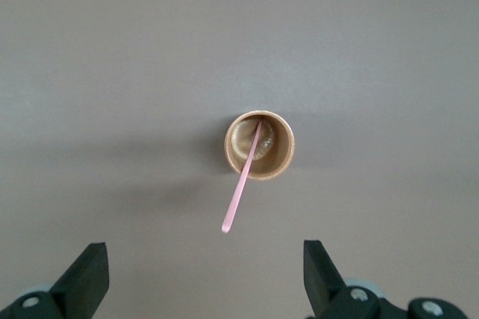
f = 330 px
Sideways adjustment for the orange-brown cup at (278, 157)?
I'd say 78 mm to the right.

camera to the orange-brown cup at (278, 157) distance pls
Roughly 420 mm.

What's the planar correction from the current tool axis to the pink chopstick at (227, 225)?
The gripper should go 12 mm to the right and 69 mm down.

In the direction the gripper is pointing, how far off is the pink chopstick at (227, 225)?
185 mm ahead.

